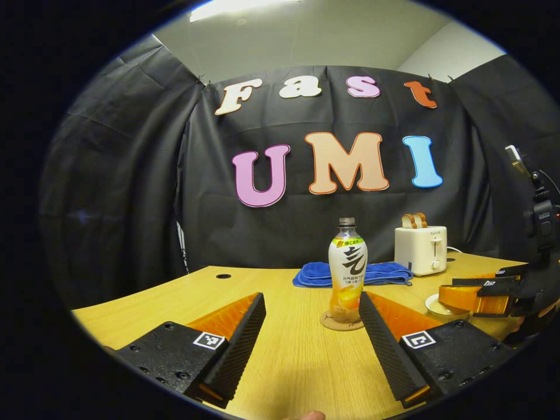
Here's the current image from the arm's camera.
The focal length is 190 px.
Operator: In terms of distance to the camera, which is greater: point x=405, y=165 or point x=313, y=305?
Robot: point x=405, y=165
Operator: Compute the depth of point x=307, y=217 in camera coordinates.
Robot: 29.3 inches
Operator: What depth does the camera see point x=398, y=131 at?
Robot: 27.8 inches
Operator: Need depth of point x=374, y=131 from the camera.
Robot: 28.4 inches
Operator: Need depth of point x=172, y=158 from the camera.
Robot: 30.6 inches
Operator: How far away from the viewer does point x=354, y=212 sit?
Robot: 27.7 inches
